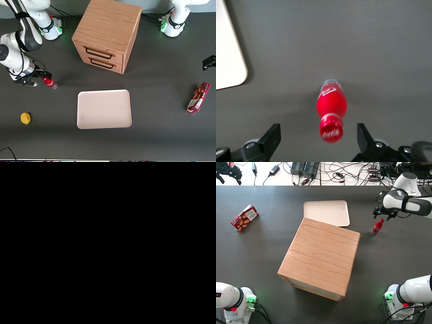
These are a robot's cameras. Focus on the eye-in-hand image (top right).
Does the extended centerline of the gripper come within 4 centimeters of the bottle at <331, 106>? True or false?
True.

Forward distance along the gripper's axis, fingertips to the bottle at <331, 106>?
Roughly 2.5 centimeters ahead of the tips.

